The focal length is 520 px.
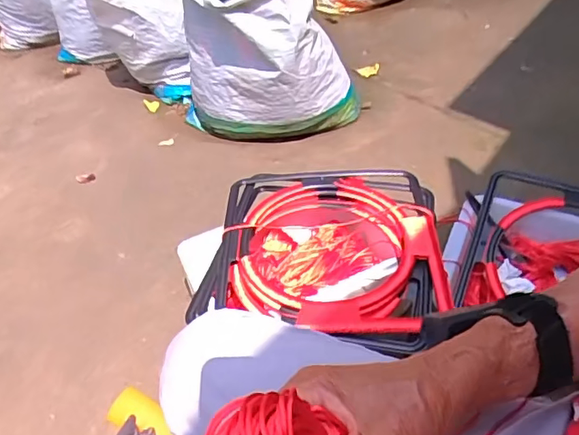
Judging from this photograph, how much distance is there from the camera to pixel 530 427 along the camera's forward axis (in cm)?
37.1

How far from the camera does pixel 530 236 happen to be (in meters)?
0.966

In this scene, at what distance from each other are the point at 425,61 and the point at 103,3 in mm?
937

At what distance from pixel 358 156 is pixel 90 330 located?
2.395 ft

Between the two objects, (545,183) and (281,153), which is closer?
(545,183)

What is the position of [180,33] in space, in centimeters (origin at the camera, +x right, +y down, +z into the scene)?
(-30.3, -50.9, 141.2)

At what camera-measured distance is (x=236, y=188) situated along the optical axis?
3.148ft

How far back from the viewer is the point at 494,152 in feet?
4.165

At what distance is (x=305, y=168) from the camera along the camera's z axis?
1254 mm

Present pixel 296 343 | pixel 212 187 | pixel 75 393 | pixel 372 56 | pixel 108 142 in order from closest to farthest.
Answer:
pixel 296 343, pixel 75 393, pixel 212 187, pixel 108 142, pixel 372 56

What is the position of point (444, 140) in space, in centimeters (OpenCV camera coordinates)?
(37.6, -18.8, 127.4)

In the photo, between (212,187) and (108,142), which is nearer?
(212,187)

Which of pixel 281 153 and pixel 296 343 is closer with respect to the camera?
pixel 296 343

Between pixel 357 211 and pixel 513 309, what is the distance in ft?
1.871

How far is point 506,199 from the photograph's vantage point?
974mm

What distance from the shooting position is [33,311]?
96.7 centimetres

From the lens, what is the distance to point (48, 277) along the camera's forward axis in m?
1.039

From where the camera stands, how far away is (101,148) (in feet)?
4.449

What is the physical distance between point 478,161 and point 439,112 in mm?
201

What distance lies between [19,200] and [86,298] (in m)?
0.428

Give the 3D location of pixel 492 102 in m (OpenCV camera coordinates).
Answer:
(0.549, -0.311, 1.422)

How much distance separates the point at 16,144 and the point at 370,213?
3.534ft

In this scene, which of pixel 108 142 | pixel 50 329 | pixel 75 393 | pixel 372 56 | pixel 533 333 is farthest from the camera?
pixel 372 56
